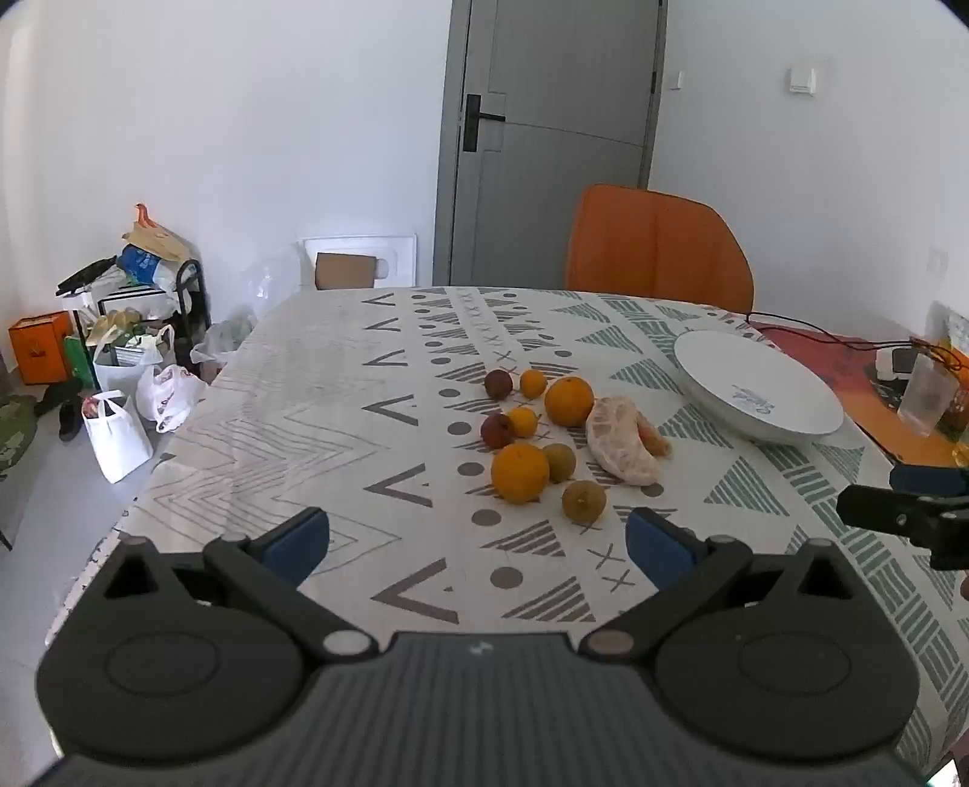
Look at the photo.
### How far away does the small orange fruit @ (519, 468) sit from the point where this was shot?
The camera is 27.9 cm from the small orange fruit @ (519, 468).

### The white plate @ (748, 384) vs the peeled pale pink fruit segment @ (617, 447), which is nearer the lens?
Going with the peeled pale pink fruit segment.

### Test: the small orange fruit @ (519, 468) width greater than 2 cm? Yes or no?
Yes.

